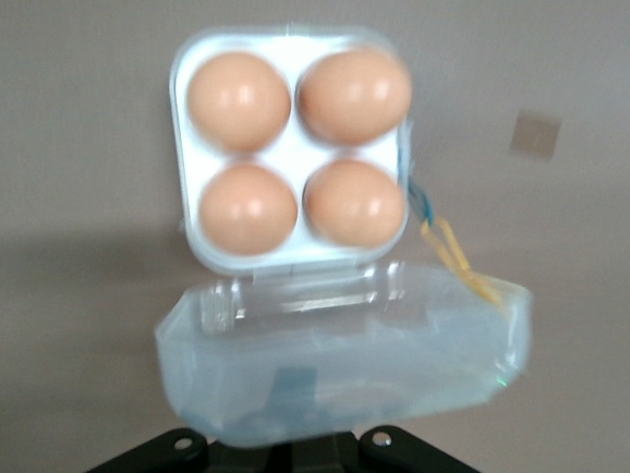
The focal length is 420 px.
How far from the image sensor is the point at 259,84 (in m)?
0.162

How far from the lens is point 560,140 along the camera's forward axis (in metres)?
0.243

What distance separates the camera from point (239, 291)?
0.714 feet

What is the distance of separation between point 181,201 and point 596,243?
250 mm

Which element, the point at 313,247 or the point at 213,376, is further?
the point at 313,247

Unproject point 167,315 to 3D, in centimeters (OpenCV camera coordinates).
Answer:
(-7.5, 4.0, 21.5)

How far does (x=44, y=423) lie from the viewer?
0.701 ft

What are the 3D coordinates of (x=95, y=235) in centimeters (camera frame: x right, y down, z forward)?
(-10.5, 0.0, 20.3)

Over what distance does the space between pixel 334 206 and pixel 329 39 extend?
0.088 meters

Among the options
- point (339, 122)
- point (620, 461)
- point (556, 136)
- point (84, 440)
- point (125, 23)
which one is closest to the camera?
point (339, 122)

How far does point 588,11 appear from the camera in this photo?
0.232 m

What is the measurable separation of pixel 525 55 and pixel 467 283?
131 mm

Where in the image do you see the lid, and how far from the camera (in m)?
[341, 350], 0.138 m

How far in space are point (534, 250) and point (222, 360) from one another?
8.15 inches

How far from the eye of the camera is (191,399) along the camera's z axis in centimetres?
12.1

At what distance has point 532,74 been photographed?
0.763ft

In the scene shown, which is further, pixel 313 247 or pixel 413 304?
pixel 413 304

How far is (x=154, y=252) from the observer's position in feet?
0.689
